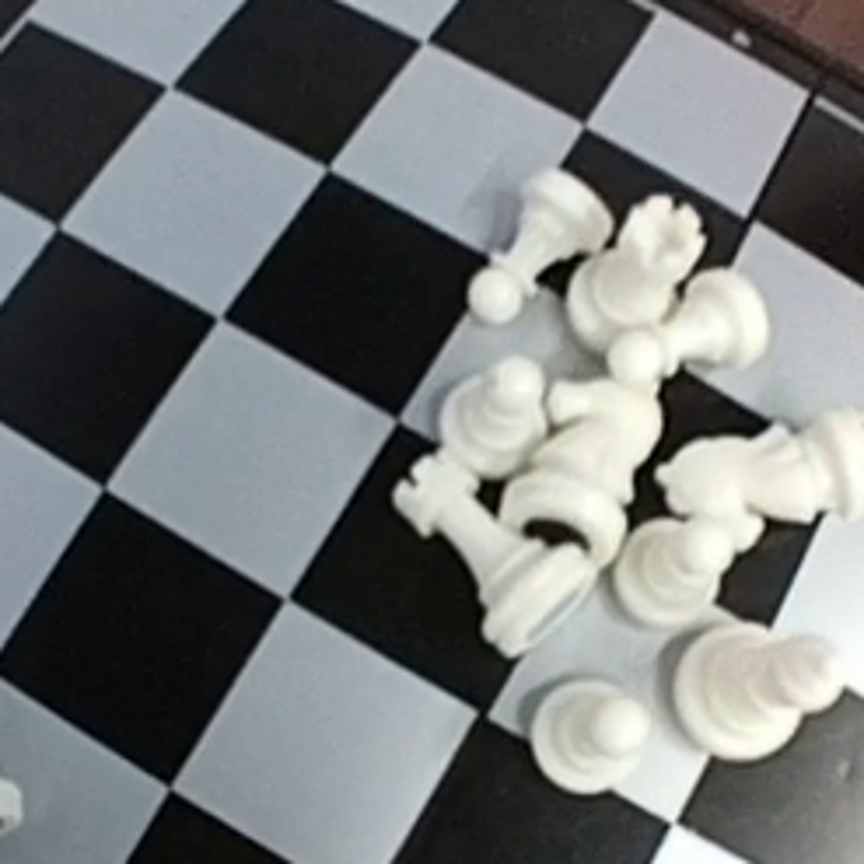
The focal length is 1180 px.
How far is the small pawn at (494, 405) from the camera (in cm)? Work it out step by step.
Real size ~ 1.7 cm
Edges: (494, 365), (494, 477)
Apparent size = 477 - 365 = 112 px
Distance from the camera = focal length * real size / apparent size = 1180 * 1.7 / 112 = 17.9 cm
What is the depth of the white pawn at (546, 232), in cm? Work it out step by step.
Real size ~ 2.5 cm
Edges: (470, 309), (589, 190)
Apparent size = sqrt((589 - 470)**2 + (309 - 190)**2) = 168 px
Distance from the camera = focal length * real size / apparent size = 1180 * 2.5 / 168 = 17.6 cm
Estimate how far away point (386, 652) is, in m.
0.167
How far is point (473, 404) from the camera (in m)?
0.171
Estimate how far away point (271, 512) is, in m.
0.171
